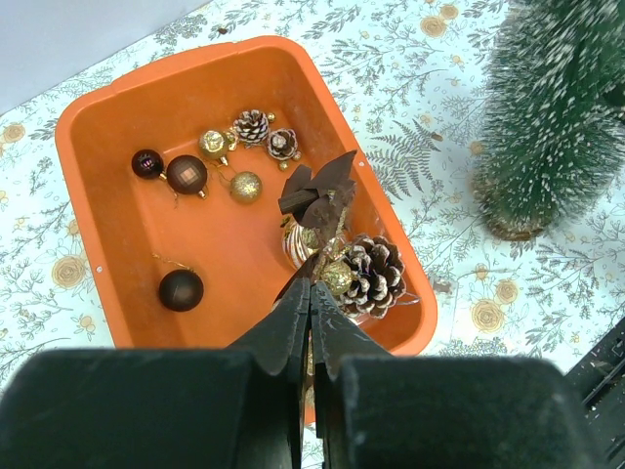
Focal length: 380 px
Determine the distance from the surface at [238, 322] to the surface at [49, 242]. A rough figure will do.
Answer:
about 26 cm
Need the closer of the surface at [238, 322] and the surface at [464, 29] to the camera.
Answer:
the surface at [238, 322]
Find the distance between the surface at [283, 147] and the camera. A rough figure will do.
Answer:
about 47 cm
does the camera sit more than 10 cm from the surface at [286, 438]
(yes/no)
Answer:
no
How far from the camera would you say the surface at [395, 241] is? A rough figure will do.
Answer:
about 37 cm
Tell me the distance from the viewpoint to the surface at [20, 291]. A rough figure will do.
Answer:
about 44 cm
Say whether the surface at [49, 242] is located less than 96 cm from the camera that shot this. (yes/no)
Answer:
yes
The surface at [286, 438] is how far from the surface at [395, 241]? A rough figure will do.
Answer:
about 32 cm
